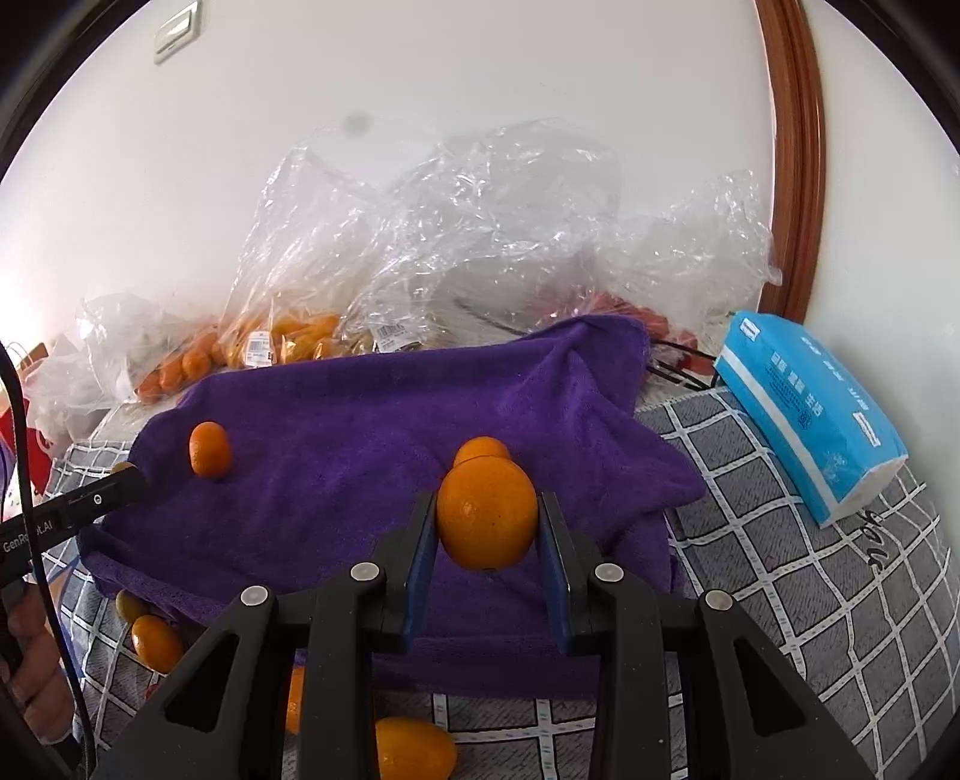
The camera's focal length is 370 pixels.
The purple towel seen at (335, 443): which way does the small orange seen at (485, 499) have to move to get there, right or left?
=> left
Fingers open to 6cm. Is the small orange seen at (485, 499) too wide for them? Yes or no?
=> no
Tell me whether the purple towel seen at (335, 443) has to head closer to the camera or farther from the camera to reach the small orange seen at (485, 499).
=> closer
